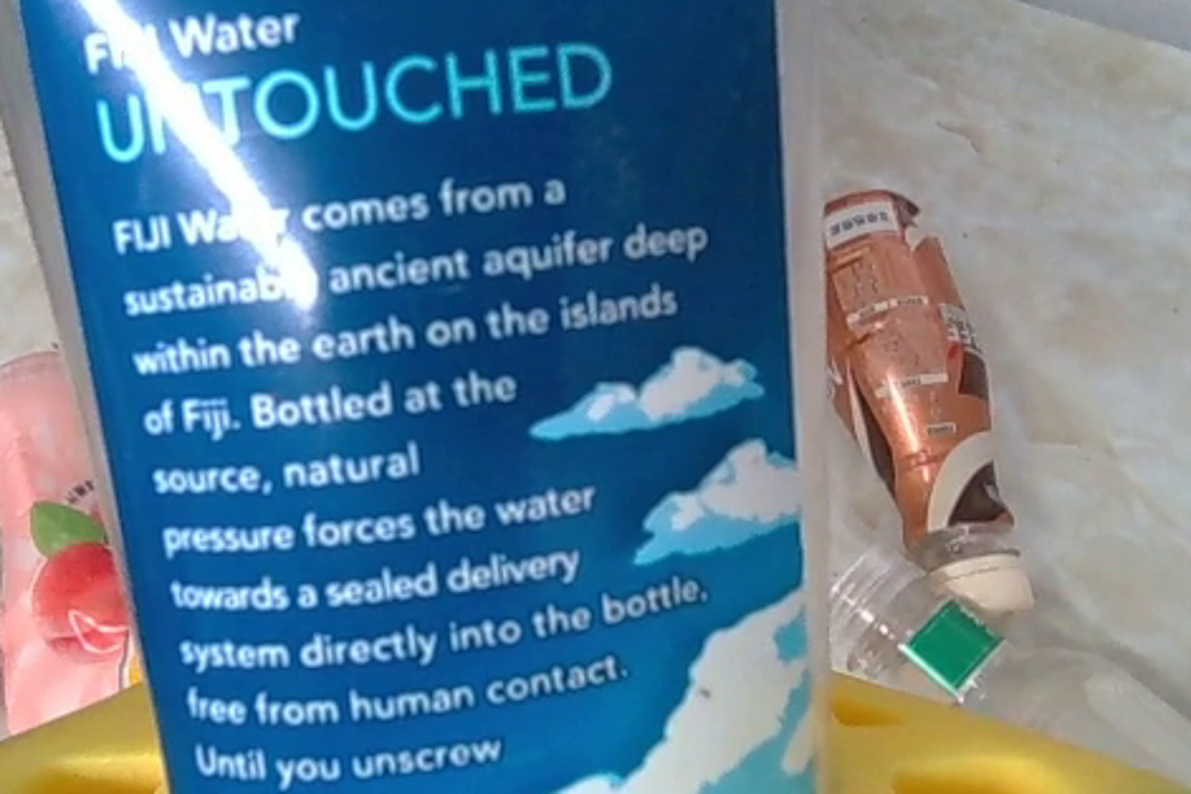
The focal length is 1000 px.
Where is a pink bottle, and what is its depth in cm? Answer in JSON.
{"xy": [64, 651], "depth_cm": 31.8}
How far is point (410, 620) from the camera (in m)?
0.050
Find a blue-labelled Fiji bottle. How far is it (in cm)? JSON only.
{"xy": [403, 34], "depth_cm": 4.6}
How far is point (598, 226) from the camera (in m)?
0.049
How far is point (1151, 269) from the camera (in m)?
0.430
